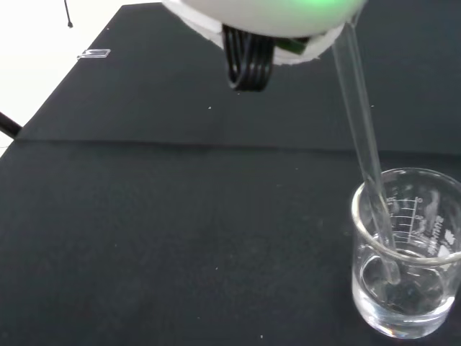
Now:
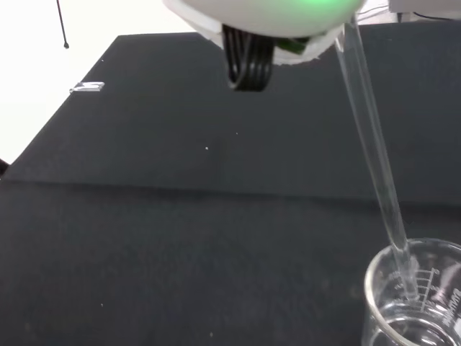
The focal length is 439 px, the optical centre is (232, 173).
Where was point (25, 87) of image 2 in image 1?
[30, 67]
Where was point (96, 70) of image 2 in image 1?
[101, 37]
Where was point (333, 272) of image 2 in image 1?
[328, 215]
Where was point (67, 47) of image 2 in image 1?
[71, 26]
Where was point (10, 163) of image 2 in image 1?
[22, 126]
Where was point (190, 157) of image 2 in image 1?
[194, 117]
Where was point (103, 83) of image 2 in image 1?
[109, 50]
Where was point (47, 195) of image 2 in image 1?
[59, 153]
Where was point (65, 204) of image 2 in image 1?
[76, 160]
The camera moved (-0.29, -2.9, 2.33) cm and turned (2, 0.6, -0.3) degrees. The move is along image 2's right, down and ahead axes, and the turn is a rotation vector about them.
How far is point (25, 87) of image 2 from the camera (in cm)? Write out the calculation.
Match in image 1: (30, 67)
Lens distortion: small
With the camera's turn undone = (30, 67) rotated by (-2, -0.6, 0.3) degrees = (27, 82)
Disparity in y = 82 - 87 = -5 px, too small to triangulate
Estimated depth ~ 219.2 cm
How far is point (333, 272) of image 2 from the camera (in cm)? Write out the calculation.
Match in image 1: (328, 215)
Lens distortion: small
With the camera's turn undone = (328, 215) rotated by (-2, -0.6, 0.3) degrees = (323, 231)
Disparity in y = 231 - 272 = -41 px
Pixels from centre = 231 - 173 = 58 px
Depth = (focal length * move down - pixels from centre * move ahead) / disparity = (439 * (-2.9) - 58 * 2.33) / (-41) = (-1273.1 - 135.14) / (-41) = -1408.24 / (-41) = 34.3 cm
